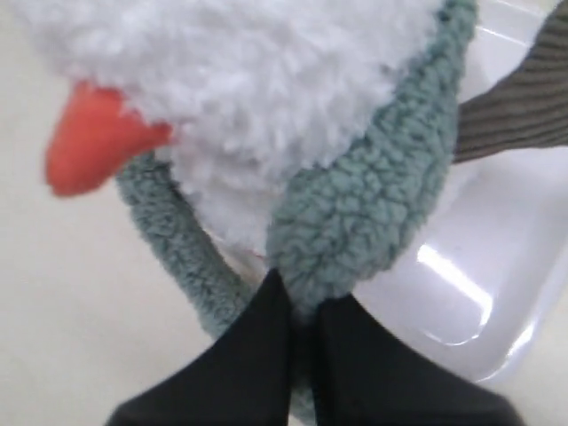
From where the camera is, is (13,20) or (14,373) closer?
(14,373)

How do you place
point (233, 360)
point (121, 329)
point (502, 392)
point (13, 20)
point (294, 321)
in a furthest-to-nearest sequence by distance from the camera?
point (13, 20), point (121, 329), point (502, 392), point (294, 321), point (233, 360)

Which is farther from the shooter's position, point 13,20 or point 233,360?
point 13,20

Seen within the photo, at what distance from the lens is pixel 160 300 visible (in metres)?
0.248

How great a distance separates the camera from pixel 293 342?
0.323 ft

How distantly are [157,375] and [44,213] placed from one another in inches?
4.94

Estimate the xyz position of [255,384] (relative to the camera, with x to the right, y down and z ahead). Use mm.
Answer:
(-4, 26, 62)

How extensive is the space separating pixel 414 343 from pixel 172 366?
0.127m

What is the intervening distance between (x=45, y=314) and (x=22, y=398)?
0.049 m

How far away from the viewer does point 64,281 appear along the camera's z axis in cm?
26.5

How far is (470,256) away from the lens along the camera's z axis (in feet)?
0.699

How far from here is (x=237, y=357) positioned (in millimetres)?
72

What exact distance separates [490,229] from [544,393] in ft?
0.246

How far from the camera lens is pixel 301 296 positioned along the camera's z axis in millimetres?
97

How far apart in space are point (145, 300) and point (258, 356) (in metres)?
0.196

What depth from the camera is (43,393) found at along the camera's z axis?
0.254m

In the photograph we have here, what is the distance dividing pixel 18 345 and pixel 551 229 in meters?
0.299

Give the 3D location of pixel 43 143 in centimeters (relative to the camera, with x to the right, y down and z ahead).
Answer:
(-15.7, -3.5, 28.9)

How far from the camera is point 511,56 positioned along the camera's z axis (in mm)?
229

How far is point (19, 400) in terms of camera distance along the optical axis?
0.842ft

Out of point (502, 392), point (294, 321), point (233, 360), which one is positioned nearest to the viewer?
point (233, 360)

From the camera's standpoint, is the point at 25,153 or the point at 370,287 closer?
the point at 370,287

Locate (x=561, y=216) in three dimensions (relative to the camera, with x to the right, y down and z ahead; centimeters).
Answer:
(13.1, 0.9, 20.8)
